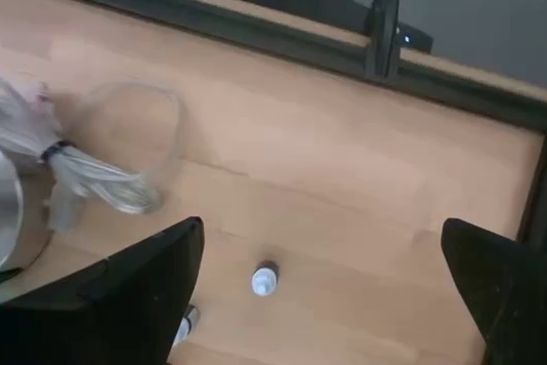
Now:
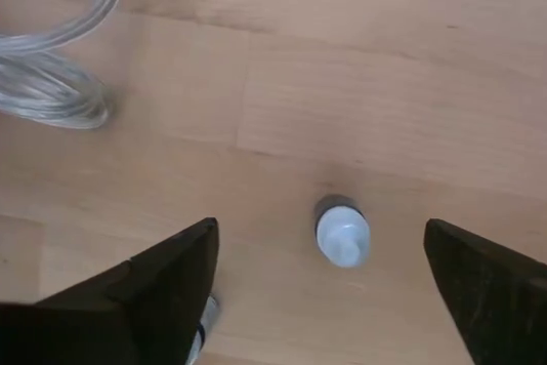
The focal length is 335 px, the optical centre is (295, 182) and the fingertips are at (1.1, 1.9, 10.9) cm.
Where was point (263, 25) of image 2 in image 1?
[244, 172]
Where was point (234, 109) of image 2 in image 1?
[222, 211]
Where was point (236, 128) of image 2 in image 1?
[221, 220]
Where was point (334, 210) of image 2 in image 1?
[261, 269]
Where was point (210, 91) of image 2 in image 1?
[211, 201]
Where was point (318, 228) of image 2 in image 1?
[256, 277]
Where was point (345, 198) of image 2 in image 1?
[272, 263]
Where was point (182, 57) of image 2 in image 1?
[200, 183]
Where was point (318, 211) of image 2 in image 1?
[258, 268]
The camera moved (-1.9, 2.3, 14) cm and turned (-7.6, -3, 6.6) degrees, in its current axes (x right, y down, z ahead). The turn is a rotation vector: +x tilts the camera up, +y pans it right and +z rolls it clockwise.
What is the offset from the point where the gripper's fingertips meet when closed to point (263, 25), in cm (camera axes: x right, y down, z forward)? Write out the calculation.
Same point in image 1: (244, 172)
Lens distortion: small
Without the rotation = (244, 172) rotated by (7.6, 3, -6.6) degrees = (258, 132)
Shift in y = 132 - 25 = 107 px
Pixels from centre = 132 - 182 = -50 px
Depth = (focal length * move down - pixels from centre * move ahead) / shift = (335 * 2.3 - (-50) * 14) / 107 = (770.5 - (-700)) / 107 = 1470.5 / 107 = 13.7 cm
Right of the camera = (x - centre x) * depth / focal length = (263 - 295) * 13.7 / 335 = -1.3 cm
Down from the camera = (y - centre y) * depth / focal length = (25 - 182) * 13.7 / 335 = -6.4 cm
From the fingertips = (right, down, depth) - fingertips = (-1.3, -6.4, 13.7) - (1.1, 1.9, 10.9) = (-2.4, -8.3, 2.8) cm
Between the fingers? no
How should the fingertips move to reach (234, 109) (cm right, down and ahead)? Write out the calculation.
Same point in image 1: (222, 211)
Lens distortion: small
Without the rotation = (222, 211) rotated by (7.6, 3, -6.6) degrees = (242, 174)
Shift in y = 174 - 109 = 65 px
Pixels from centre = 174 - 182 = -8 px
Depth = (focal length * move down - pixels from centre * move ahead) / shift = (335 * 2.3 - (-8) * 14) / 65 = (770.5 - (-112)) / 65 = 882.5 / 65 = 13.6 cm
Right of the camera = (x - centre x) * depth / focal length = (234 - 295) * 13.6 / 335 = -2.5 cm
Down from the camera = (y - centre y) * depth / focal length = (109 - 182) * 13.6 / 335 = -3.0 cm
From the fingertips = (right, down, depth) - fingertips = (-2.5, -3.0, 13.6) - (1.1, 1.9, 10.9) = (-3.6, -4.9, 2.7) cm
Between the fingers? no
